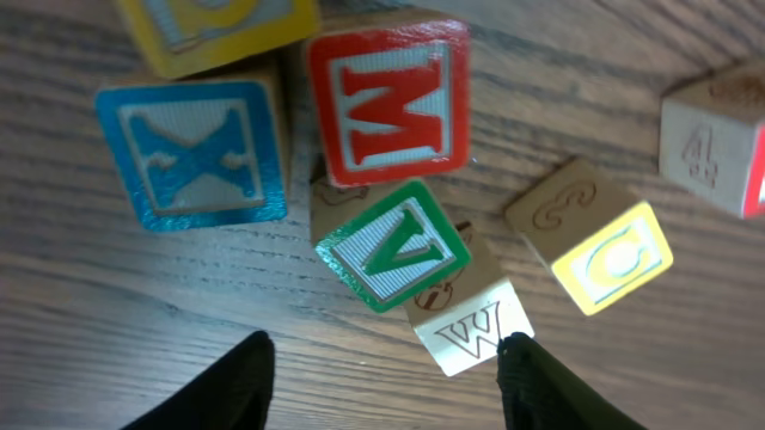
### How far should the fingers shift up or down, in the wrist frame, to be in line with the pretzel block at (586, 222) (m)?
0.024 m up

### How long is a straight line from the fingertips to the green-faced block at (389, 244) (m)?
0.027 m

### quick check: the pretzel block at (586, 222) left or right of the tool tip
Right

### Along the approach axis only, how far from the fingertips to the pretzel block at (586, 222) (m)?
0.024 m

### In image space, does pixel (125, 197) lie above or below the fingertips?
Above

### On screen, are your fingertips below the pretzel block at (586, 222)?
Yes

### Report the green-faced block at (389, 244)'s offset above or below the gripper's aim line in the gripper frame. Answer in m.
0.025 m up

